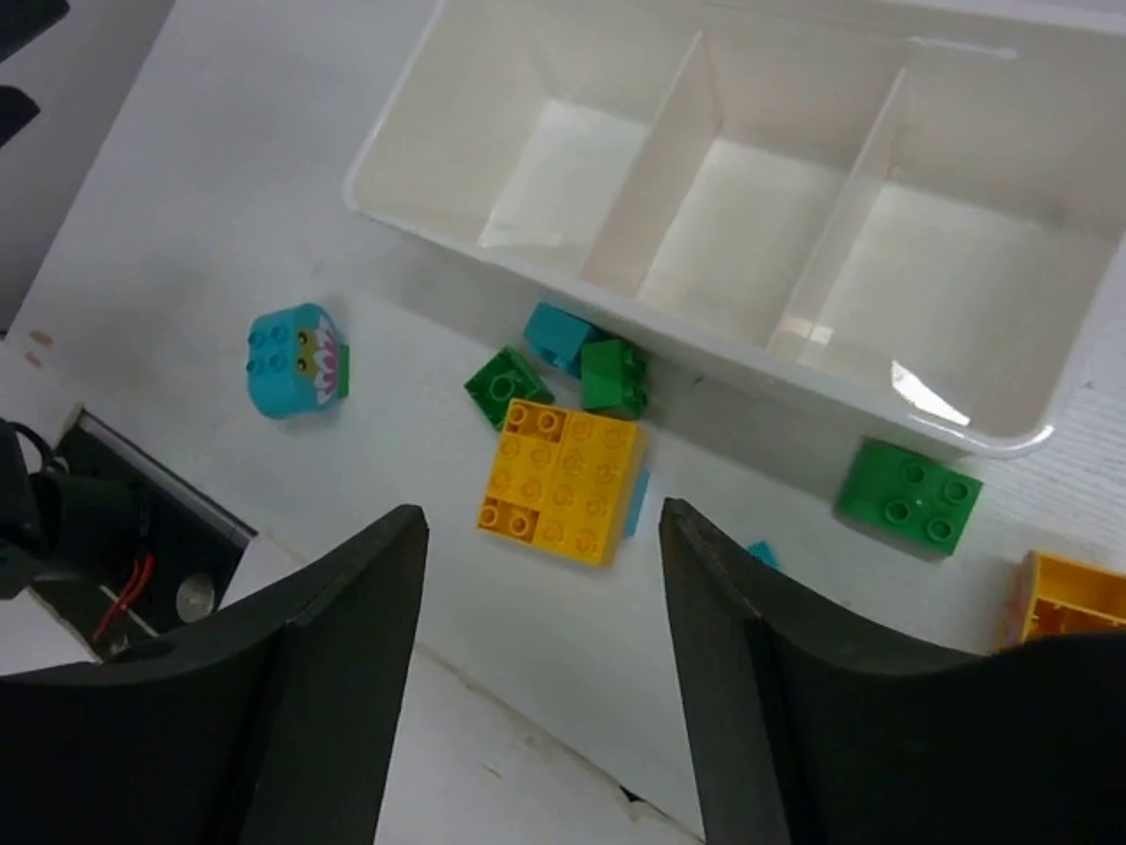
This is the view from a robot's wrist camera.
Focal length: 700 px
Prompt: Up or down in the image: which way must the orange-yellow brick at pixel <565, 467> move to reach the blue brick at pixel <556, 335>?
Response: up

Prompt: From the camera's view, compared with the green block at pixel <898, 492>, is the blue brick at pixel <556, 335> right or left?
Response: left

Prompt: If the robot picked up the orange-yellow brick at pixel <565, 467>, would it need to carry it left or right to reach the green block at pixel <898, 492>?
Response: right

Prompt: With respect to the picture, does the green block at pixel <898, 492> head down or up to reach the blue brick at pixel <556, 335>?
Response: up

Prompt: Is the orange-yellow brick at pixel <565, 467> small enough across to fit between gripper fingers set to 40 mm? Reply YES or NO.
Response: NO

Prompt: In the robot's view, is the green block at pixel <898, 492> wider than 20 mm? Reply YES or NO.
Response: YES

